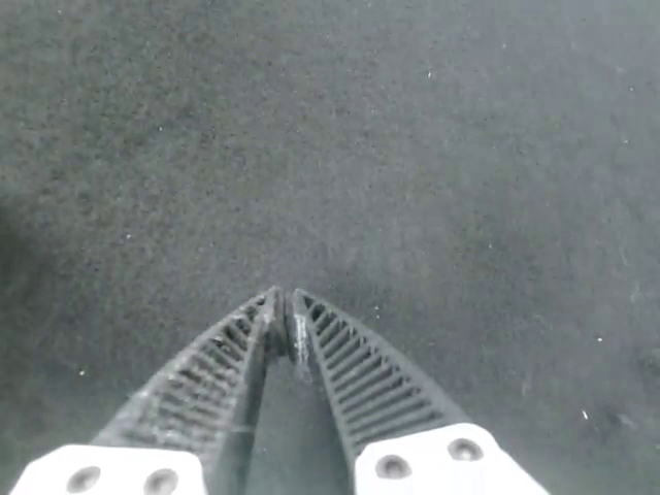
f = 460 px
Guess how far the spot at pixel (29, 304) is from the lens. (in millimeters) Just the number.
155
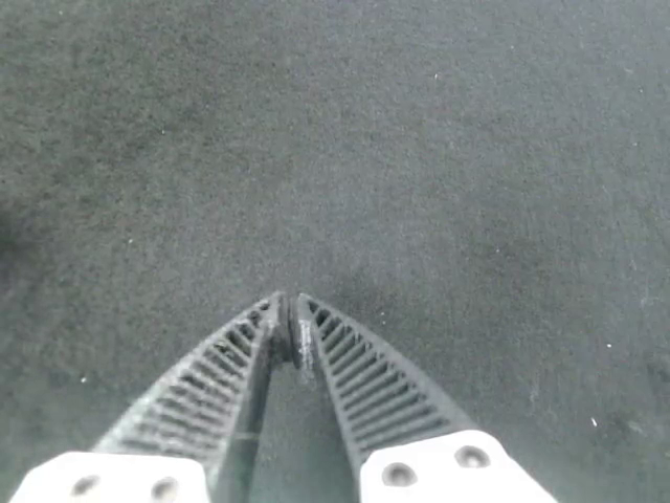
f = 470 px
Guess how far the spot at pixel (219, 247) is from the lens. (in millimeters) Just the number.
173
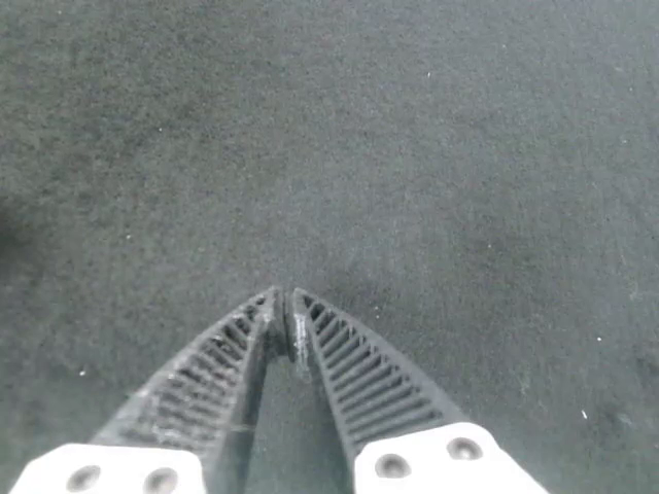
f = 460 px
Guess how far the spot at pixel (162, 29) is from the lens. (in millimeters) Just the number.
199
